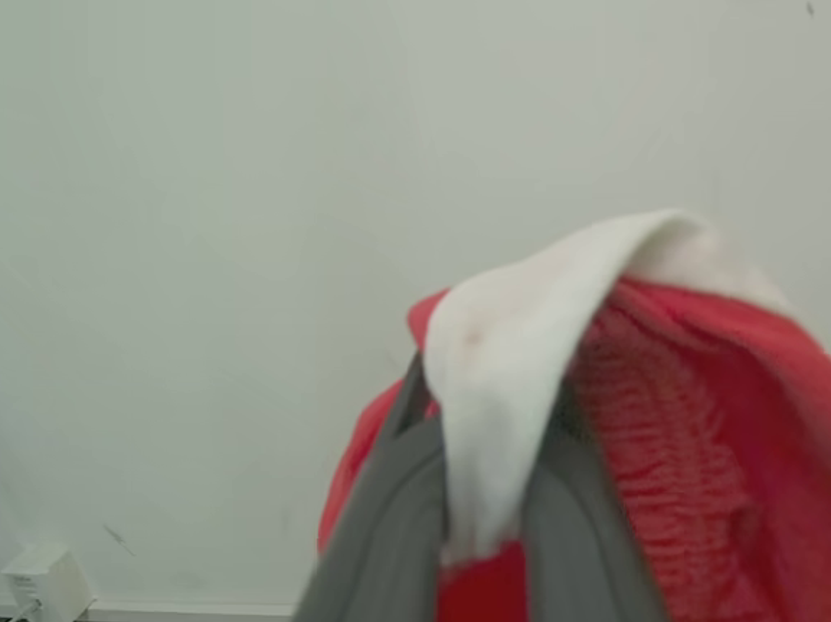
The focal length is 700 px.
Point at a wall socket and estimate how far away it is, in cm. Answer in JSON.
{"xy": [46, 583], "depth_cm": 90.6}
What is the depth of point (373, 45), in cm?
56.2
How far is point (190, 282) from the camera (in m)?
0.707
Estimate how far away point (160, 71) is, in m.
0.625
